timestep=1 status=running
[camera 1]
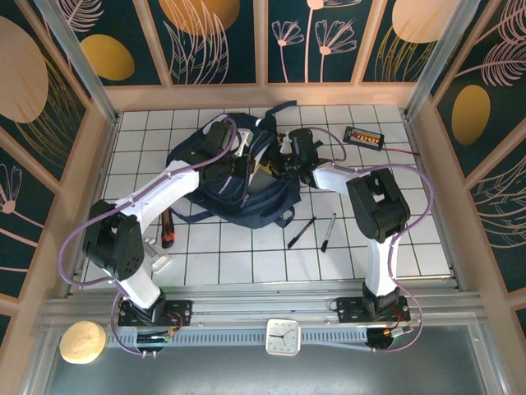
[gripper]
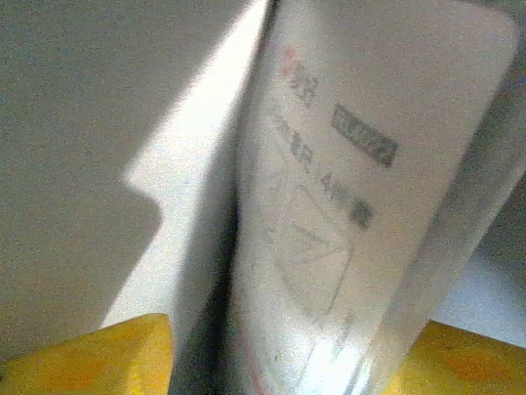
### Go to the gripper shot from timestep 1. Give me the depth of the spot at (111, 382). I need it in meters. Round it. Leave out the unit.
0.06

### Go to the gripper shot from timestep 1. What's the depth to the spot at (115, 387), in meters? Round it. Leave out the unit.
0.06

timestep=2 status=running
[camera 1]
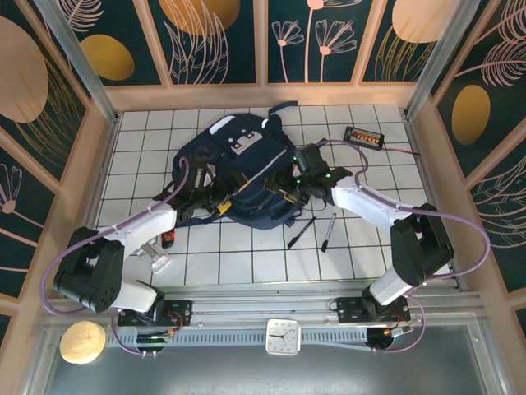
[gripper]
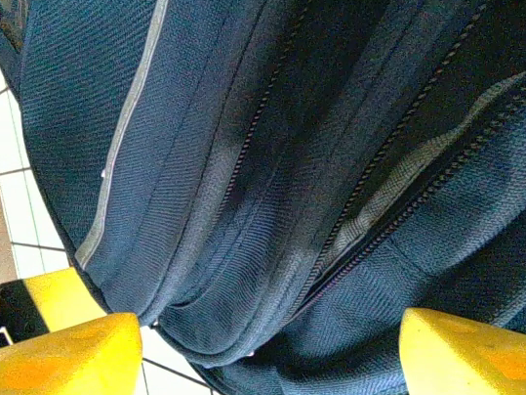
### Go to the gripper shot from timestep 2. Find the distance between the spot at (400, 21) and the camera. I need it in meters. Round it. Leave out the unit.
0.08

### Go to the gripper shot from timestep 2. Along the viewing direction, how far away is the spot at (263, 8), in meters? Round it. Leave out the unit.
0.10

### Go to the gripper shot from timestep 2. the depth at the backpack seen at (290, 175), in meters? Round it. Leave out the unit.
0.11

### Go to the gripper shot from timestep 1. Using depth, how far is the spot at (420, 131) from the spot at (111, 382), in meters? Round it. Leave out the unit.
0.06

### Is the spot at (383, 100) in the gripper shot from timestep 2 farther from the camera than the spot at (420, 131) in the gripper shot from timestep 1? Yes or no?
yes

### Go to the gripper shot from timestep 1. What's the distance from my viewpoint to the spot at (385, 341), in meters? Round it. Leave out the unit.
0.08

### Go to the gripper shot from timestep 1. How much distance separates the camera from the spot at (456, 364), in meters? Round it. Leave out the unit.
0.07

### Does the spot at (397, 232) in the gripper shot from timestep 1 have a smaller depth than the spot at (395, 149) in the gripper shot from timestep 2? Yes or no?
yes

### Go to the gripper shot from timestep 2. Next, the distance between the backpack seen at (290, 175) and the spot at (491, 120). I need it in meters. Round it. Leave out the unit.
0.05

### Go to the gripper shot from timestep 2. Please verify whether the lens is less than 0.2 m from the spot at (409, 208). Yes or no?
yes

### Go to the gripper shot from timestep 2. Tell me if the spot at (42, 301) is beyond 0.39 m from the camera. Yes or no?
no

